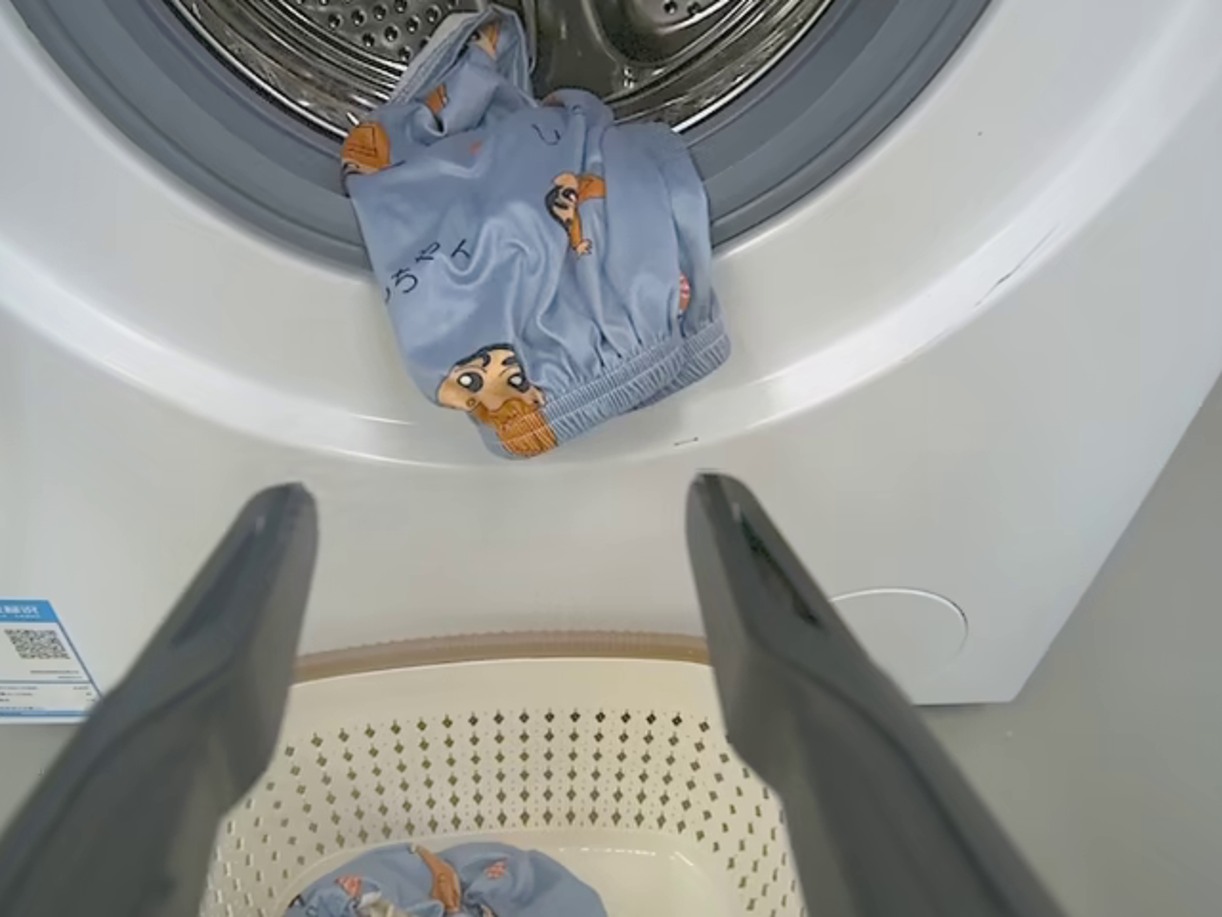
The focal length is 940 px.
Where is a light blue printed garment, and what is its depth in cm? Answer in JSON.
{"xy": [535, 207], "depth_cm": 30.8}
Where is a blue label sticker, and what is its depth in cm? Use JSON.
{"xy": [0, 637], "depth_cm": 43.3}
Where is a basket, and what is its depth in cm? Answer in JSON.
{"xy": [560, 757], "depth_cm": 43.8}
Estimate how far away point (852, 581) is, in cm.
42.4
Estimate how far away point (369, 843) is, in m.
0.44
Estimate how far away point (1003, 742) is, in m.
0.49
